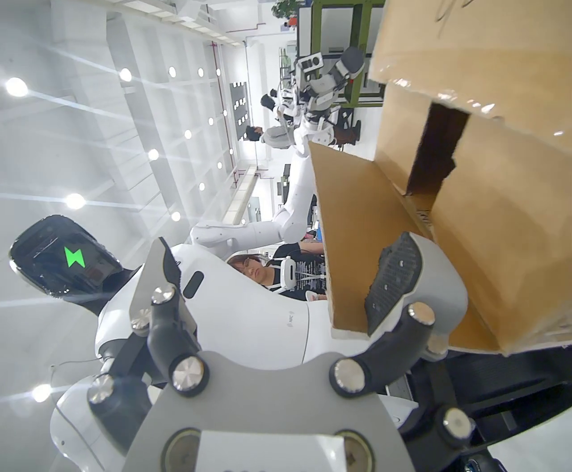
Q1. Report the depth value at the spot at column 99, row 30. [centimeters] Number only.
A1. 310.6

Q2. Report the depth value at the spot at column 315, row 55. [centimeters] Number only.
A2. 49.0

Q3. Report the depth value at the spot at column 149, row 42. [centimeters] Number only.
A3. 398.7

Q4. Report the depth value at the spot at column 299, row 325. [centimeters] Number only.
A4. 45.8

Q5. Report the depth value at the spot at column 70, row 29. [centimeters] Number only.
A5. 270.8

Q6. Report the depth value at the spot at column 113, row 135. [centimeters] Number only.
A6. 371.1

